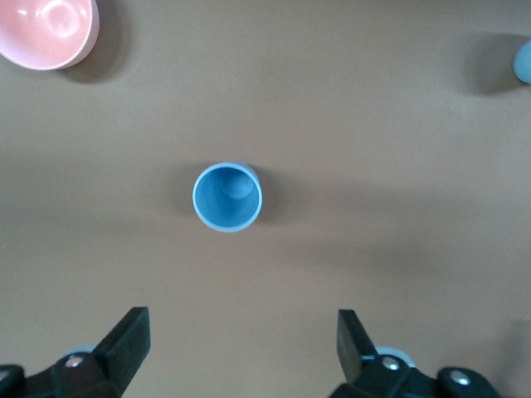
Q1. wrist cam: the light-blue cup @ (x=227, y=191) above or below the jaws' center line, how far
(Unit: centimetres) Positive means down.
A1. -3.7

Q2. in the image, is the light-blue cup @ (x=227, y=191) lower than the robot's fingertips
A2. no

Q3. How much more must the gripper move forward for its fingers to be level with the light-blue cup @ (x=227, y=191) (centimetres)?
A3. 31.2

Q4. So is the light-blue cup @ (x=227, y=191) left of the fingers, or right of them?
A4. left

